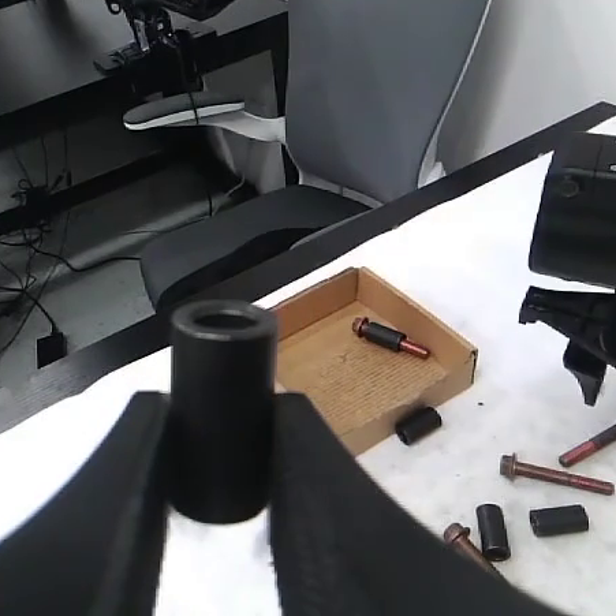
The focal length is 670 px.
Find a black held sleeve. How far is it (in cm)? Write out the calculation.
Position in the image: (221, 355)
Edge pixels: (216, 524), (223, 300)
Size in the image = √((223 − 216)² + (524 − 300)²) = 224 px
Real size ≈ 3.8 cm
Distance = focal length × real size / size in the image = 670 × 3.8 / 224 = 11.4 cm
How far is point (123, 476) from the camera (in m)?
0.086
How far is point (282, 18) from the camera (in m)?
1.431
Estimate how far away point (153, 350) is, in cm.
68.3
